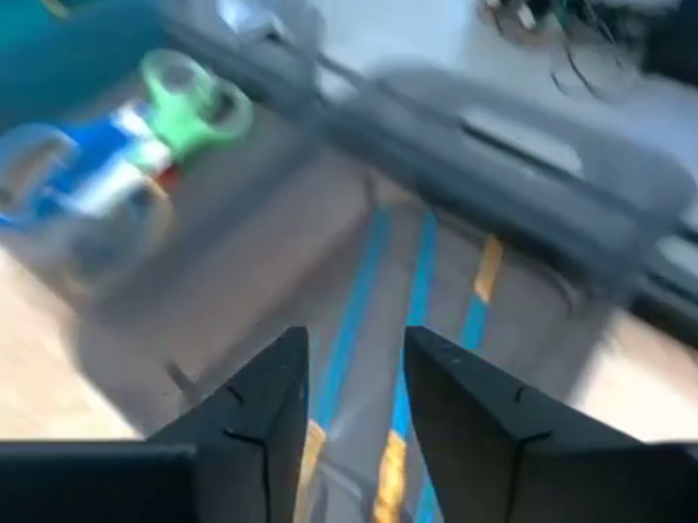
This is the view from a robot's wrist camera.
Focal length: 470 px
**Camera-to-surface at (391, 330) range? Measure in inches. Number only.**
9.0

**distance from the surface at (117, 464) to the surface at (266, 433)? Measure in inches. Number only.**
1.1

**how far the surface at (354, 259) from the surface at (391, 330)
Measure in inches. Number only.**
1.8

**Report the point-to-point distance between the surface at (278, 86) and the surface at (567, 218). Measure in inches. Number only.**
7.5

**In this picture, how far from the camera is the surface at (117, 464)? Measure in inches. Number only.**
1.3

